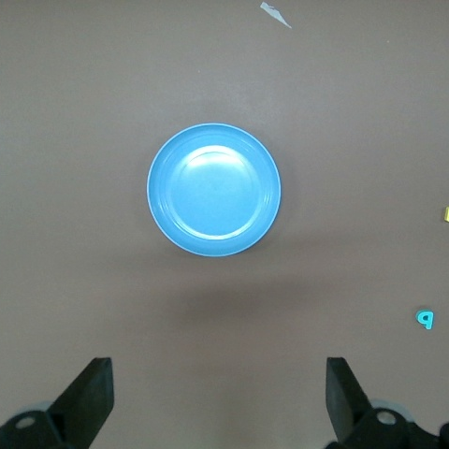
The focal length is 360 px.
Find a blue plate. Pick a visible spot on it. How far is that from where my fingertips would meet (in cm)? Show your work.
Where the fingertips would meet: at (220, 365), depth ≈ 16.4 cm
Blue plate: at (214, 178), depth ≈ 55.2 cm
Ahead = object depth − fingertip depth = 55.2 − 16.4 = 38.8 cm
Right of the fingertips ≈ -3.3 cm
Down from the fingertips ≈ -13.9 cm
Total distance = √(ahead² + right² + down²) = √(38.8² + (-3.3)² + (-13.9)²) = 41.3 cm
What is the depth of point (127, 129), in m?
0.541
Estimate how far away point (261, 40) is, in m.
0.525
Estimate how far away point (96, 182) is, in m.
0.553
